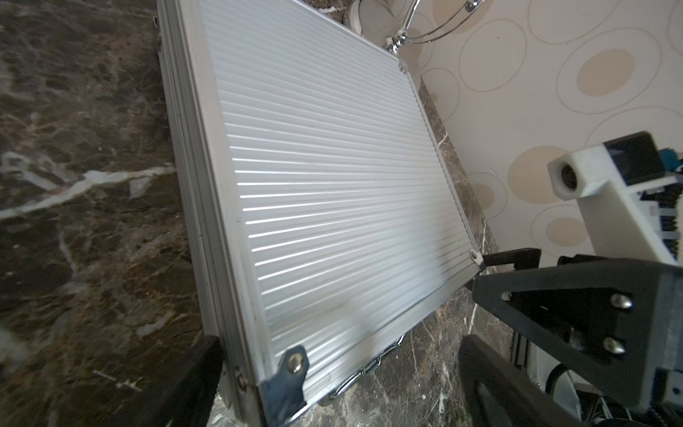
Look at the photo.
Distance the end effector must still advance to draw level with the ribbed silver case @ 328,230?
1.6 in ahead.
